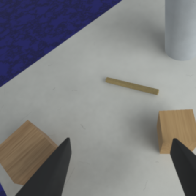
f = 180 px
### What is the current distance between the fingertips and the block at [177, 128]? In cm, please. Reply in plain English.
5.6 centimetres.

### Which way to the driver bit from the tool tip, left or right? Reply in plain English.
Easy: right.

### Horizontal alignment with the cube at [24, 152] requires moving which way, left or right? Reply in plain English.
Easy: left.

